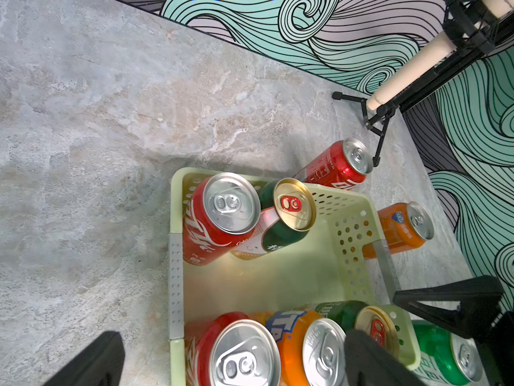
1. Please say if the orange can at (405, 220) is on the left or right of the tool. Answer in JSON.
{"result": "right"}
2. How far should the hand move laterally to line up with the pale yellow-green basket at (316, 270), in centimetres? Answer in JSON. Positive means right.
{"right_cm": 12.9}
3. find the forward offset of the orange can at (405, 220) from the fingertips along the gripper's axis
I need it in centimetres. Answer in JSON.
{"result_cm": 21.3}
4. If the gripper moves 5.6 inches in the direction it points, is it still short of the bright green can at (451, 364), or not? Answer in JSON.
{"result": false}
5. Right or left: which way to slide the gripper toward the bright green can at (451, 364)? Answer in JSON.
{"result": "right"}
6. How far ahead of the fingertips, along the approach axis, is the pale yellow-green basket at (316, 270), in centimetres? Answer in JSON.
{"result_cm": 21.6}
